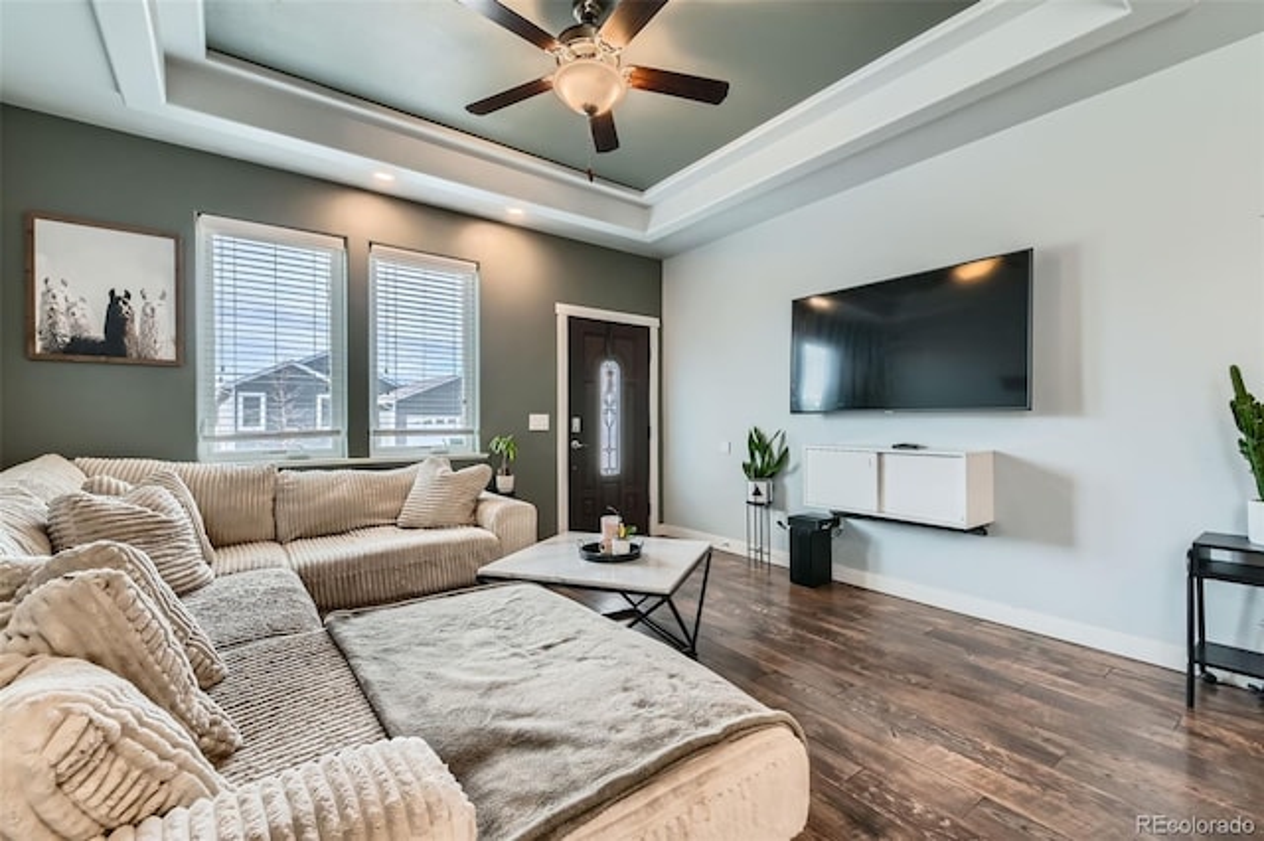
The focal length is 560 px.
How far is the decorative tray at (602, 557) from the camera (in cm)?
277.9
